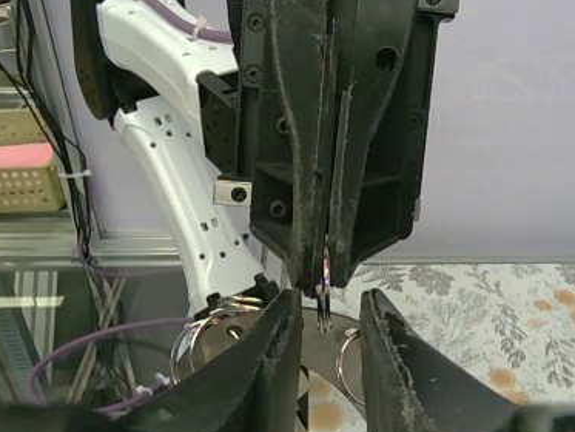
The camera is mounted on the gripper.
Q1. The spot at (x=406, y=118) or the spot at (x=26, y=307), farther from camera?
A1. Of the spot at (x=406, y=118) and the spot at (x=26, y=307), the more remote from the camera is the spot at (x=26, y=307).

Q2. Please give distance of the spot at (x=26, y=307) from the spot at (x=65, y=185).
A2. A string stretched from the spot at (x=26, y=307) to the spot at (x=65, y=185) would measure 16.8 centimetres.

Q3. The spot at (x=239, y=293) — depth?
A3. The camera's distance to the spot at (x=239, y=293) comes out to 53.2 centimetres.

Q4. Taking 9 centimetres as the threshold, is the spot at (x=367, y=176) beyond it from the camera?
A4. yes

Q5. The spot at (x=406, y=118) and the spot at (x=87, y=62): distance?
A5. The spot at (x=406, y=118) and the spot at (x=87, y=62) sit about 39.1 centimetres from each other.

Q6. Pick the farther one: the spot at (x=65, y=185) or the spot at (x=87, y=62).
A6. Given the spot at (x=65, y=185) and the spot at (x=87, y=62), the farther one from the lens is the spot at (x=65, y=185).

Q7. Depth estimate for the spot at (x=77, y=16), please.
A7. The spot at (x=77, y=16) is at a depth of 50.5 centimetres.

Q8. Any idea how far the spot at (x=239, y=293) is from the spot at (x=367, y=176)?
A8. In the real scene, the spot at (x=239, y=293) and the spot at (x=367, y=176) are separated by 33.7 centimetres, point to point.

